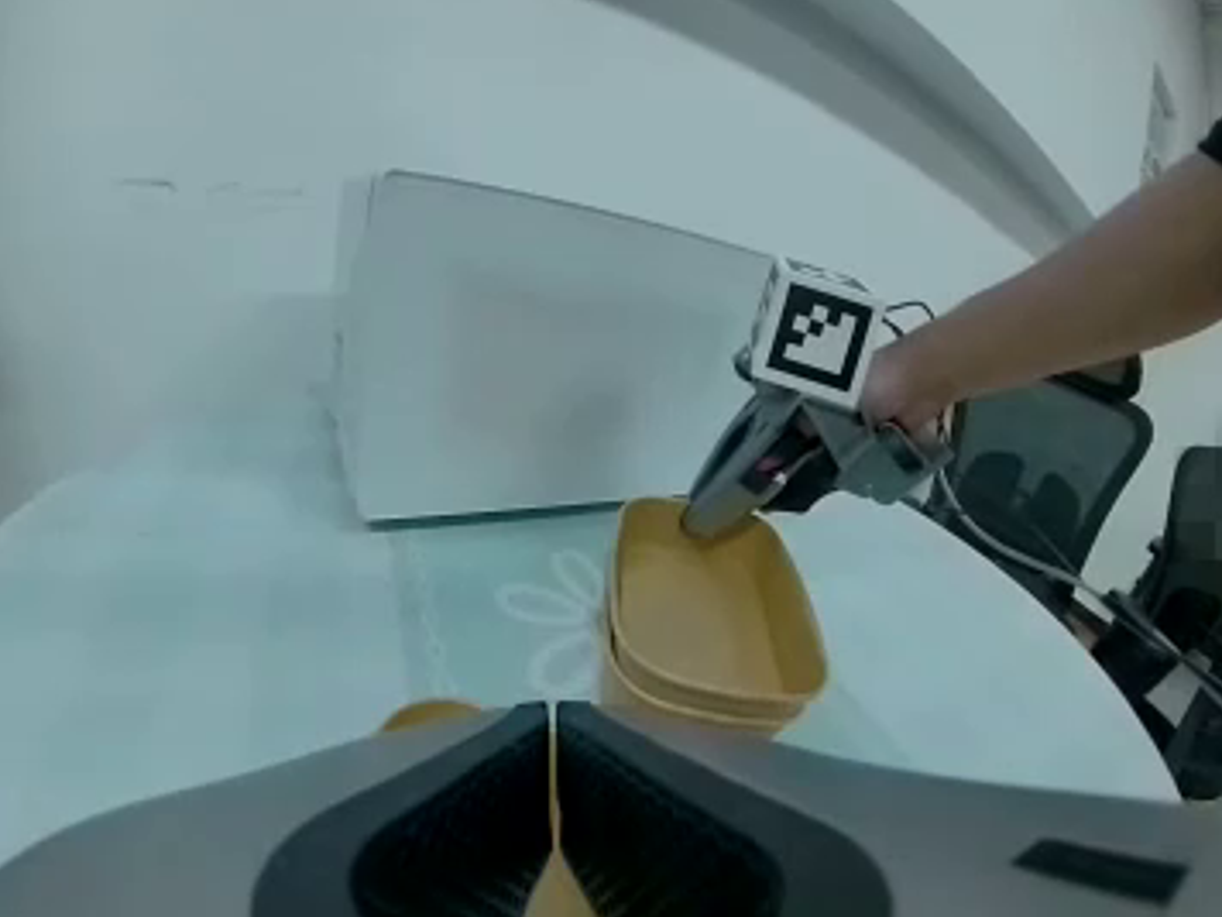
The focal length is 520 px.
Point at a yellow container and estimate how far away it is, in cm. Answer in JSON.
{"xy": [715, 637], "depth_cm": 33.1}
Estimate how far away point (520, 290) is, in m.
0.339
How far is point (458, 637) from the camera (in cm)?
30.7
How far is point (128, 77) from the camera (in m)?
0.450
